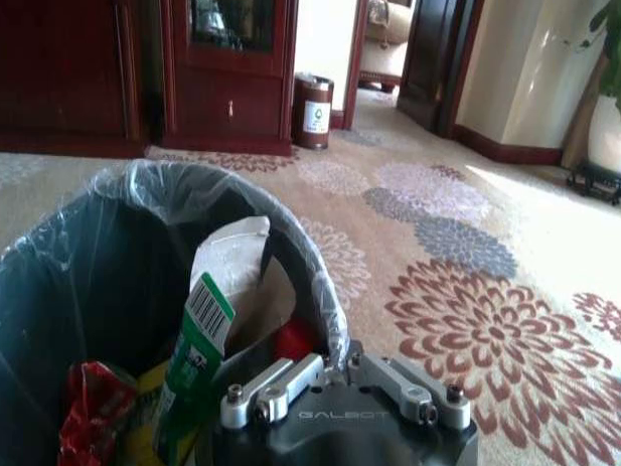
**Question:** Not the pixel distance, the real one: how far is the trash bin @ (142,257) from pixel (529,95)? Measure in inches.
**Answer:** It's about 101.8in.

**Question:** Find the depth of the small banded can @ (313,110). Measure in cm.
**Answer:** About 172.5cm from the camera.

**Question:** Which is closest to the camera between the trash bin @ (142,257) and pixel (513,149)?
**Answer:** That would be the trash bin @ (142,257).

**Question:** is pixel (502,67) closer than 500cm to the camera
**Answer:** yes

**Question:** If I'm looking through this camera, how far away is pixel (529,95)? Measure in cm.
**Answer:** Maybe 216.2cm.

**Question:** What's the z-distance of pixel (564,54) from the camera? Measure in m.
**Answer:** 2.109m or so.

